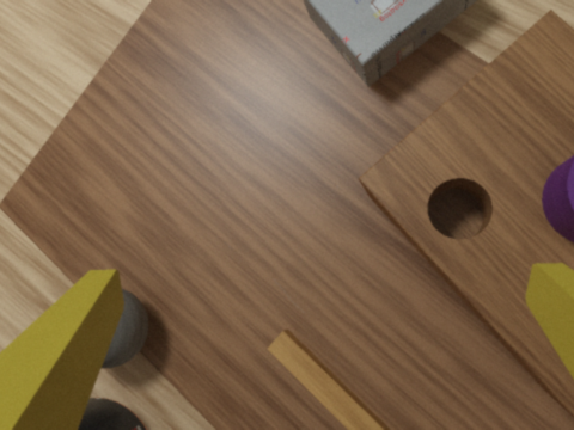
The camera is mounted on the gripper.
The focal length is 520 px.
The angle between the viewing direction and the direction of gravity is 15 degrees.
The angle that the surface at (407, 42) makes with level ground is 90 degrees.
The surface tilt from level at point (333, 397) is 0 degrees.
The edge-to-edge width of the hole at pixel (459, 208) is 0.024 meters.
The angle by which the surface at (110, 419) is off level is 90 degrees.
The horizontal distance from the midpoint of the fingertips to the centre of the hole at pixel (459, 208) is 0.048 meters.
